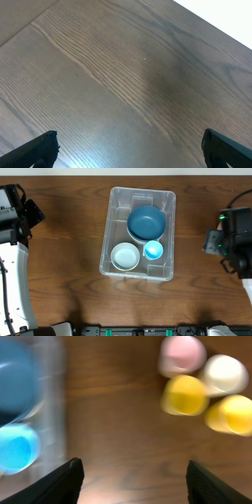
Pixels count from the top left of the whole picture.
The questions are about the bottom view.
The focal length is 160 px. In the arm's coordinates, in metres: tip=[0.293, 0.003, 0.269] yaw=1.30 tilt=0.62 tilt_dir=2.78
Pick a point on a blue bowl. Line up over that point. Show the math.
Blue bowl: pixel (3, 378)
Spot straight below the gripper: (125, 451)
Gap right in the picture ≈ -0.265 m
Gap up in the picture ≈ 0.154 m
Picture right, in the arm's axes = (cos(yaw), sin(yaw)) = (cos(1.30), sin(1.30)) = (0.267, 0.964)
Picture up, in the arm's axes = (-sin(yaw), cos(yaw)) = (-0.964, 0.267)
Move = gap right * picture right + gap up * picture up = -0.265 * (0.267, 0.964) + 0.154 * (-0.964, 0.267) = (-0.219, -0.214) m
New position = tip + move = (0.293, 0.003) + (-0.219, -0.214) = (0.074, -0.211) m
Length of the move = sqrt((-0.219)^2 + (-0.214)^2) = 0.306 m
Lined up to begin with (within 0.02 m)? 0.306 >= 0.02, so no
